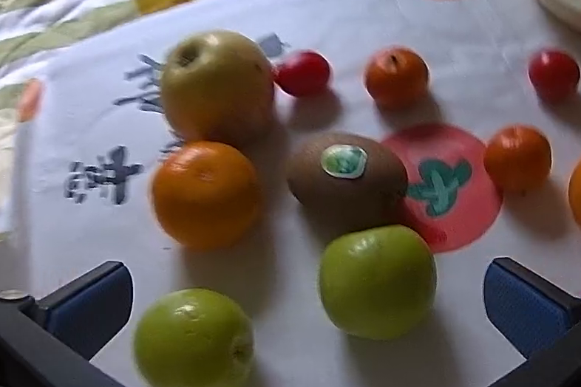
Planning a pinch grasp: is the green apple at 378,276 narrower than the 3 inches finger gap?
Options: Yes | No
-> Yes
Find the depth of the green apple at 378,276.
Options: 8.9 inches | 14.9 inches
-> 8.9 inches
